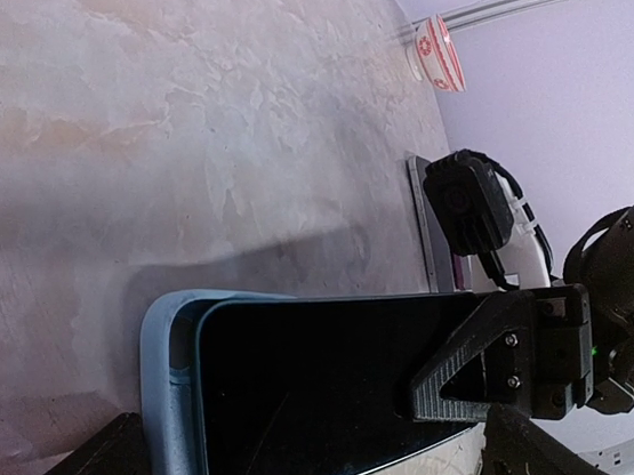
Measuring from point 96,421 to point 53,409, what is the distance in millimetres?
13

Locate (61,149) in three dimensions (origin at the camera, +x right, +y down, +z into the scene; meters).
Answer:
(-0.069, -0.024, 0.093)

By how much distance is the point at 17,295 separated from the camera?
0.08m

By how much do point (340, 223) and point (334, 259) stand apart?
1.01 inches

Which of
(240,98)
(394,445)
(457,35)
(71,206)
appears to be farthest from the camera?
(457,35)

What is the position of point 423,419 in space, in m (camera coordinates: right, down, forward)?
(0.043, 0.074, 0.148)

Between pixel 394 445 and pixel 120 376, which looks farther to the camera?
pixel 394 445

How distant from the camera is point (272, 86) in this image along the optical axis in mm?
193

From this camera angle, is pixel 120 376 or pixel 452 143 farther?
pixel 452 143

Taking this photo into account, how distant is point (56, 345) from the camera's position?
8.3cm

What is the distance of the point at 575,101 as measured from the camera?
0.58 m

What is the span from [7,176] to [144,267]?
0.05 meters

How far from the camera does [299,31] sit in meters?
0.23

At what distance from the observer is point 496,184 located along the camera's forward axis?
0.19 meters

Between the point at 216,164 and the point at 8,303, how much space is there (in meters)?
0.09

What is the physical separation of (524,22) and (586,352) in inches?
27.11

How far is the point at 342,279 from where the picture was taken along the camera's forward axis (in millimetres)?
217

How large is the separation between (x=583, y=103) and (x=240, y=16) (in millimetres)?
649

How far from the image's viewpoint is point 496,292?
188 mm

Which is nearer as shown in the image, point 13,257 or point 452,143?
point 13,257

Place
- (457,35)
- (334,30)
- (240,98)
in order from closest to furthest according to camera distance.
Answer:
(240,98)
(334,30)
(457,35)

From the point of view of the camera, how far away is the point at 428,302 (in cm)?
16.8

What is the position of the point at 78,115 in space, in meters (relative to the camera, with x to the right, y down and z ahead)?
(-0.068, -0.035, 0.098)
